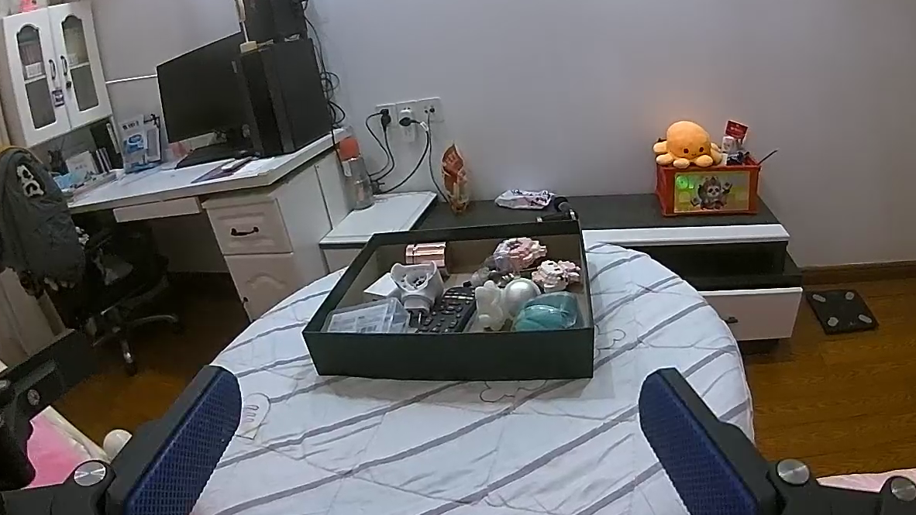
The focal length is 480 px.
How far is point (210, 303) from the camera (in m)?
2.193
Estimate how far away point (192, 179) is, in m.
1.513
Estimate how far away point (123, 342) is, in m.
1.778
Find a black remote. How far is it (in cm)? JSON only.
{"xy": [456, 306], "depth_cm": 53.3}
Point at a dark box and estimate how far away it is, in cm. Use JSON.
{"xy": [465, 355], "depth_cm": 42.2}
